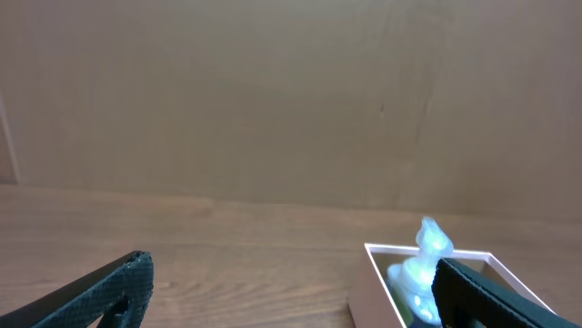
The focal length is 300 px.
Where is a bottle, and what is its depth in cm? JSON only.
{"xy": [411, 274], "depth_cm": 31.0}
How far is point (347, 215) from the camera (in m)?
0.659
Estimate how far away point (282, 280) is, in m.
0.445
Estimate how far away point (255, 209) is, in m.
0.629
